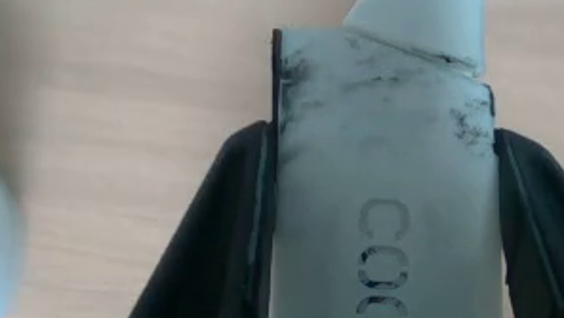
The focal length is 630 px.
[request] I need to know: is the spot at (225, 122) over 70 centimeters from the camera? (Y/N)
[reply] N.
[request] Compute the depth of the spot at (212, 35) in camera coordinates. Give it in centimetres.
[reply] 44.4
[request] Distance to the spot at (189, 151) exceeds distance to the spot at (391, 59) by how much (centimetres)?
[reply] 27.7
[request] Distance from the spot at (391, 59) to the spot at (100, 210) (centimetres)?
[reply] 29.7
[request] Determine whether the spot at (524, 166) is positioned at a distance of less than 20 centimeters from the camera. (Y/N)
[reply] Y.
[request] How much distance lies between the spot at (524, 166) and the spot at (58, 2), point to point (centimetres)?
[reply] 43.3
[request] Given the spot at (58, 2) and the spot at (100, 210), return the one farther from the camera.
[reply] spot at (58, 2)
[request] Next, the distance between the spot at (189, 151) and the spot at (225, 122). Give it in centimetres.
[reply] 3.0
